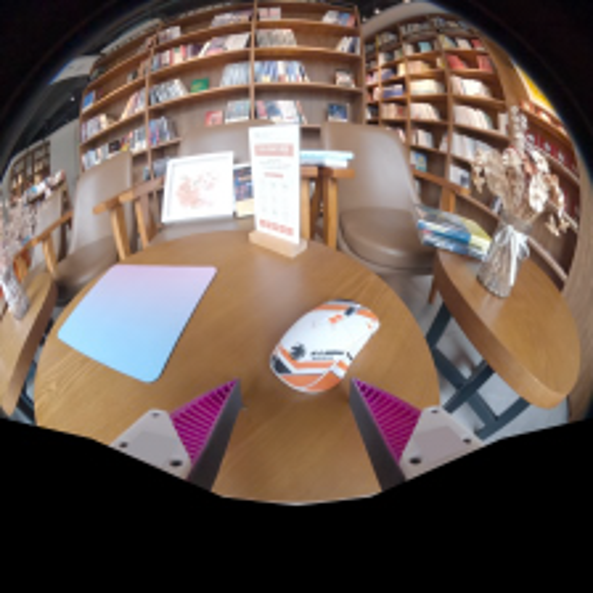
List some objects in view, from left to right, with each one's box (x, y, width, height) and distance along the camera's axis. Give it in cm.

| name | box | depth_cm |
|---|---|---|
| pink blue mouse pad | [58, 265, 159, 116] | 25.6 |
| white framed picture | [161, 151, 75, 71] | 77.3 |
| white menu sign stand | [249, 124, 58, 133] | 29.6 |
| stack of books | [254, 101, 53, 23] | 127.7 |
| white orange computer mouse | [270, 299, 109, 93] | 20.0 |
| stack of books | [299, 151, 56, 18] | 58.8 |
| brown leather chair | [320, 122, 114, 153] | 78.4 |
| stack of books | [416, 204, 76, 55] | 42.2 |

